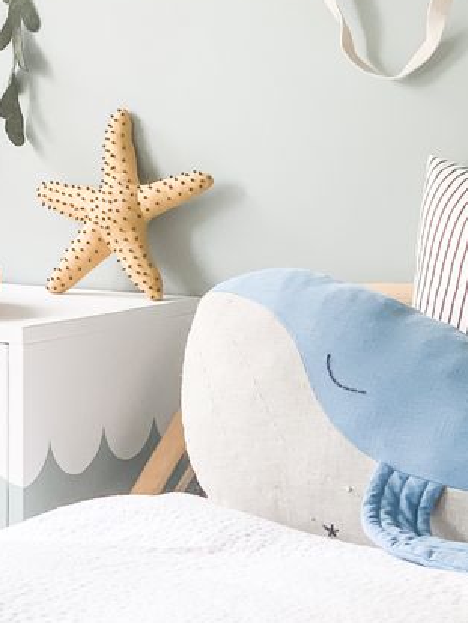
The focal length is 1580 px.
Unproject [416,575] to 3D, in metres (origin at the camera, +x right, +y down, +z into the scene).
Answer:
(0.15, 0.21, 1.30)

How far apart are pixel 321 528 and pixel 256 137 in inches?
27.4

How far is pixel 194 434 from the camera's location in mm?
1666

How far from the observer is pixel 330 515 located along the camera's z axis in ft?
5.11

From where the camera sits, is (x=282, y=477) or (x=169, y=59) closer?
(x=282, y=477)

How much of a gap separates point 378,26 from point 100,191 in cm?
44

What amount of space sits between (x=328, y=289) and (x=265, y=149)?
0.51 m

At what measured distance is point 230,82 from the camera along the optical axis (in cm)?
211

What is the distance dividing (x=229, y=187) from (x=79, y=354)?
37 centimetres

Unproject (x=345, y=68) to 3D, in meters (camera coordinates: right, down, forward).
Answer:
(0.14, -0.31, 2.03)

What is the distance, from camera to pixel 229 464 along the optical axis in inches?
63.7

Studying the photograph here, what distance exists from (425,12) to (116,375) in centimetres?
59

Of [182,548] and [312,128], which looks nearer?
[182,548]

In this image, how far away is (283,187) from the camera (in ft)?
6.86

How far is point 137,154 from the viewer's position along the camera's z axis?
218 centimetres

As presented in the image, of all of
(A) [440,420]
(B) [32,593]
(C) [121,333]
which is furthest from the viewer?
(C) [121,333]

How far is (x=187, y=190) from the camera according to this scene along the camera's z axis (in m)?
2.09

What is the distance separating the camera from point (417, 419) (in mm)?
1529

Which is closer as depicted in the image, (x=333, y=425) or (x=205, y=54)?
(x=333, y=425)

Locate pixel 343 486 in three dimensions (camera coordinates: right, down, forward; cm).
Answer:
(11, 17, 155)

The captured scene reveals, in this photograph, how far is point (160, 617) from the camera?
116 centimetres

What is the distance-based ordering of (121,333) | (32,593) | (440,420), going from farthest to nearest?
1. (121,333)
2. (440,420)
3. (32,593)

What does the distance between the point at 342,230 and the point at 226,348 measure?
45cm
